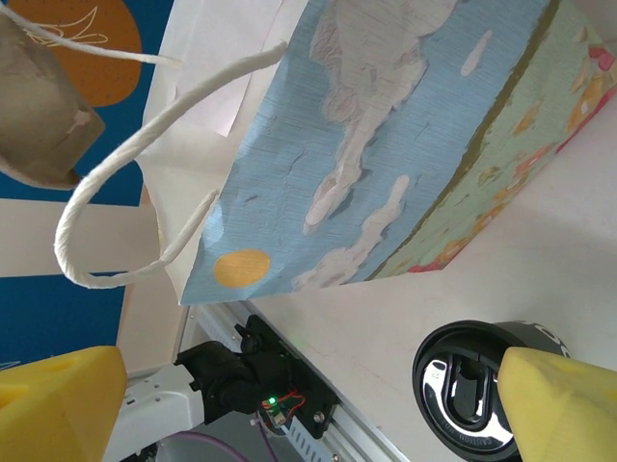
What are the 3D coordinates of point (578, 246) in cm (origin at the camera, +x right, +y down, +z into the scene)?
(21.0, 1.2, 28.9)

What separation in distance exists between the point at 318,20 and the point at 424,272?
31.1 cm

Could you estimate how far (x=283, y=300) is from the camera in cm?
55.2

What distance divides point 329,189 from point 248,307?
478mm

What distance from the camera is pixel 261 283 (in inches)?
8.15

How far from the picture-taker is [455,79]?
175mm

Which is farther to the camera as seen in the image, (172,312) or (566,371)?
(172,312)

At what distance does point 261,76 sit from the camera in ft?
0.813

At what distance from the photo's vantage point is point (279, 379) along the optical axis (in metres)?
0.499

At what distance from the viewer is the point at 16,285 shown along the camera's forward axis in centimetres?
56.7

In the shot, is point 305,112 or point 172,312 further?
point 172,312

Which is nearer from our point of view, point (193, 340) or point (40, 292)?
point (40, 292)

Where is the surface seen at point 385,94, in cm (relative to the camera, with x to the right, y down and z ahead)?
(3.3, -5.8, 16.0)

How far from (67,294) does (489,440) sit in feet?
2.102

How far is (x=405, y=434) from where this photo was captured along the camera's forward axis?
1.306 ft

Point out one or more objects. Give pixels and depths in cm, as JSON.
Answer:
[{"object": "paper bag", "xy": [405, 144], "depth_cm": 18.7}]

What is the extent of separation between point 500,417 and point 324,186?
167mm

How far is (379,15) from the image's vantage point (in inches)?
5.17
